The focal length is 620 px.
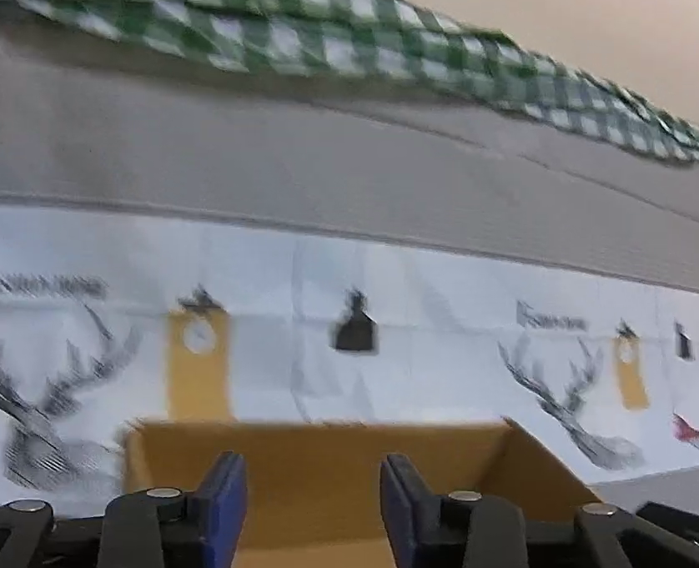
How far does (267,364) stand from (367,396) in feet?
0.37

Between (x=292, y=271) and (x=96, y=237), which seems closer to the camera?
(x=96, y=237)

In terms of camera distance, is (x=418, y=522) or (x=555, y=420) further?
(x=555, y=420)

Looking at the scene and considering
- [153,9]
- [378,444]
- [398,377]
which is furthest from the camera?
[398,377]

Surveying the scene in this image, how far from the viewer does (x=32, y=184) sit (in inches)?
19.36

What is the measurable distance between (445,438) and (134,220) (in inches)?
13.10

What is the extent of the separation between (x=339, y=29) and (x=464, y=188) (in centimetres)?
23.6

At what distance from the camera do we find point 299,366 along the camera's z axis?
61.2 cm

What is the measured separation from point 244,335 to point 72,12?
342mm

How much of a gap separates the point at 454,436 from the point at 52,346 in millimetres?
354

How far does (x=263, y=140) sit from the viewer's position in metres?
0.59

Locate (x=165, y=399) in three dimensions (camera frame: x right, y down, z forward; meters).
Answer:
(-0.169, 0.105, 0.546)

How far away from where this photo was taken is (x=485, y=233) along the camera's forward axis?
29.07 inches

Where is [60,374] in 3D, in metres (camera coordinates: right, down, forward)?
(-0.258, 0.079, 0.508)

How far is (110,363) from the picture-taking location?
53.5cm

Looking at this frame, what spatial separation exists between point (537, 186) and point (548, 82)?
14.1 centimetres

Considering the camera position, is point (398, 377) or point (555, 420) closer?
point (398, 377)

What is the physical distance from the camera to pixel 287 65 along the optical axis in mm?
576

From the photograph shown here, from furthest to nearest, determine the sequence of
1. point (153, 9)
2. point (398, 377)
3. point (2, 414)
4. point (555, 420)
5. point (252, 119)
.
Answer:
1. point (555, 420)
2. point (398, 377)
3. point (252, 119)
4. point (153, 9)
5. point (2, 414)

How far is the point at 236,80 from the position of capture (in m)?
0.57

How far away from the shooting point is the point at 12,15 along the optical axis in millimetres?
449

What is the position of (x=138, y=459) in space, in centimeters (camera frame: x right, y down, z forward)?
(-10.4, 8.6, 28.5)

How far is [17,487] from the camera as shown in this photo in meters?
0.39
